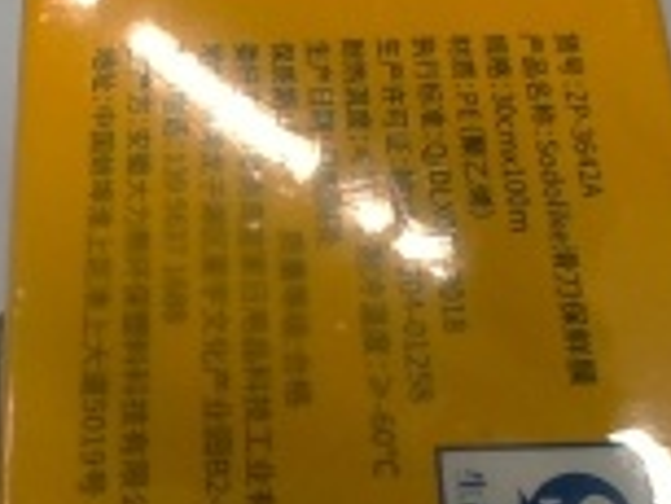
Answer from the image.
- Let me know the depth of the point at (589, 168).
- Around 79 mm.
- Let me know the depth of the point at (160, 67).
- Around 79 mm.
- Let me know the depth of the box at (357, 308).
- Around 73 mm.
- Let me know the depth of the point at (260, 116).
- Around 78 mm.
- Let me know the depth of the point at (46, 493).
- Around 66 mm.
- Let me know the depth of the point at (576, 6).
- Around 84 mm.
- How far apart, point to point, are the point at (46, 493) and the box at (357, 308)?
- The distance is about 27 mm.
